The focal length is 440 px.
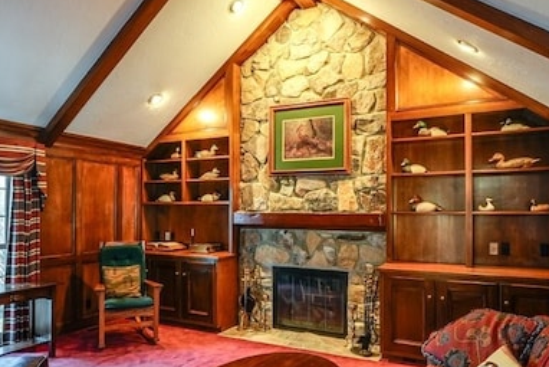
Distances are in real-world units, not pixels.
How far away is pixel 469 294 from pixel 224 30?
12.0 feet

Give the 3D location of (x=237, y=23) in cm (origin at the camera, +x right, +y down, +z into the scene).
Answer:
(-41, -177, 501)

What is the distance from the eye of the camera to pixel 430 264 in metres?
4.40

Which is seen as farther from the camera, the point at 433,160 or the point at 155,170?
the point at 155,170

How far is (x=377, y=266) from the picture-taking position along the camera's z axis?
462 cm

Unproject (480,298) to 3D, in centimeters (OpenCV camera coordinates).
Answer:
(177, 99, 382)

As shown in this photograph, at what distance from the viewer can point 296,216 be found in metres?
4.75

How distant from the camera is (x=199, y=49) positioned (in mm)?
4989

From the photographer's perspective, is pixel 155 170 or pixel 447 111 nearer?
pixel 447 111

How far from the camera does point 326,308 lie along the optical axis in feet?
16.3

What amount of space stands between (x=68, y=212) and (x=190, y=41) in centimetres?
237

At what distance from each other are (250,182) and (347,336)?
209 centimetres

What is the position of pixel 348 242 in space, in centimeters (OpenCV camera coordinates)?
(81, 65, 485)

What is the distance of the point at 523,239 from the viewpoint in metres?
4.17

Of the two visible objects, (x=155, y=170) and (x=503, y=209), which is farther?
(x=155, y=170)

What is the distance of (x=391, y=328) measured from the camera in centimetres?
415

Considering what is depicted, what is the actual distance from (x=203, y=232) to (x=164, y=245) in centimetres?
54

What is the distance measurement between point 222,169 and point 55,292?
2412 millimetres

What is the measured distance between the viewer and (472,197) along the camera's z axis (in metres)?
4.20

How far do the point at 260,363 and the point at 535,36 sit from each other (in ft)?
8.22

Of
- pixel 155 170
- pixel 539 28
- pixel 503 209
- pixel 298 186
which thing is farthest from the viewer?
pixel 155 170

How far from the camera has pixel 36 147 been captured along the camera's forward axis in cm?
460

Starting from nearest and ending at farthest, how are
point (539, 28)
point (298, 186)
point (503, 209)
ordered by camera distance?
point (539, 28)
point (503, 209)
point (298, 186)
